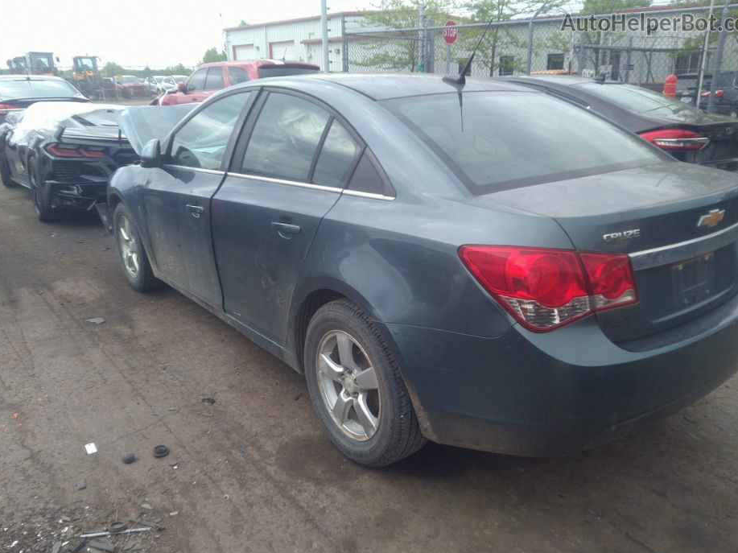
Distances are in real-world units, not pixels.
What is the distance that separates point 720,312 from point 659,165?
0.79 meters

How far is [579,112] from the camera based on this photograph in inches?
135

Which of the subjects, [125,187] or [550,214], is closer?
[550,214]

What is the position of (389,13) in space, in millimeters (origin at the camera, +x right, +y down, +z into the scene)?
(629, -7853, 19211)

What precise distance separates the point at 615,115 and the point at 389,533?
5138mm

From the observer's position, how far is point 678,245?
2.33 m

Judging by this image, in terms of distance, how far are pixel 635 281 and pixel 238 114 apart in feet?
8.05

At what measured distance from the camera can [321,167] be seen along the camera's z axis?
120 inches

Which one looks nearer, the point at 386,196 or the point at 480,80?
the point at 386,196

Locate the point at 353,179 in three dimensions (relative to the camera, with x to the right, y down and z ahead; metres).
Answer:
(-0.07, -0.43, 2.83)

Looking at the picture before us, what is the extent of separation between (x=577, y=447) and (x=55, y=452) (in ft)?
7.96

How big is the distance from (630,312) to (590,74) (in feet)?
40.8

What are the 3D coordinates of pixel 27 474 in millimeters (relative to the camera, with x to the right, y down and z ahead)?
(-1559, 905, 2944)

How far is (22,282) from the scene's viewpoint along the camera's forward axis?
5.67m

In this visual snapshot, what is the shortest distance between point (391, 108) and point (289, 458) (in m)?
1.70

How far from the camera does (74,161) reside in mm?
7101

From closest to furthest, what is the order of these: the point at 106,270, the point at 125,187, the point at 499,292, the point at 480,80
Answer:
the point at 499,292 → the point at 480,80 → the point at 125,187 → the point at 106,270

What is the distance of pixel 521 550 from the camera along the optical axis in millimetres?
2400

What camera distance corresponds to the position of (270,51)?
1646 inches

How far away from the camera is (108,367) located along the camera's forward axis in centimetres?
402

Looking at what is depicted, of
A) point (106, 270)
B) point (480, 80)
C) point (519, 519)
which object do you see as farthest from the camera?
point (106, 270)

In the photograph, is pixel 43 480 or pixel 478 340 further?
pixel 43 480

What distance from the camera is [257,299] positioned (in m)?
3.41
